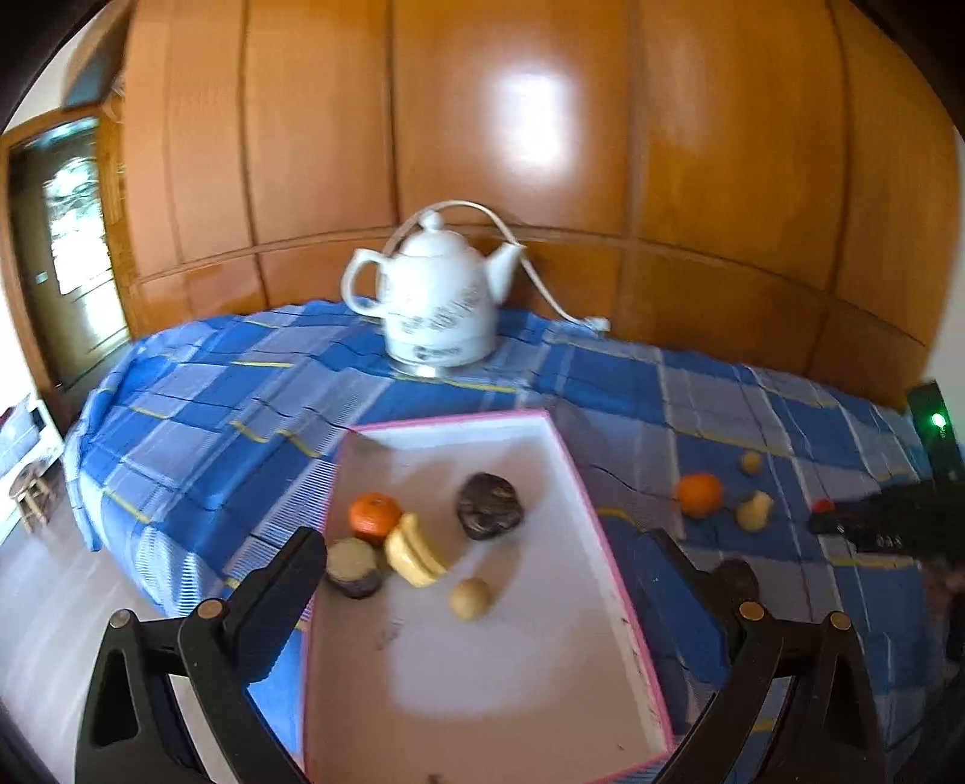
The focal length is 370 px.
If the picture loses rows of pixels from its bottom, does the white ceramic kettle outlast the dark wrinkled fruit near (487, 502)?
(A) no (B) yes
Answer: B
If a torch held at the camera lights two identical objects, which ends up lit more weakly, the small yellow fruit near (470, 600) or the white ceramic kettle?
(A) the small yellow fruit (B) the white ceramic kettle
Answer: B
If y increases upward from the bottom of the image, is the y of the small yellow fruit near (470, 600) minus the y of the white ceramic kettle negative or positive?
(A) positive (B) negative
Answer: B
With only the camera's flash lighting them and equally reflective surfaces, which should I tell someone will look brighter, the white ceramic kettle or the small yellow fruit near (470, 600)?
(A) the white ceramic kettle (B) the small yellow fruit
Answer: B
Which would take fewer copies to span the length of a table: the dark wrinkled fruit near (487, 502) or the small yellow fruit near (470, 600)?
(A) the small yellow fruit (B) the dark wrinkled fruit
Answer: B
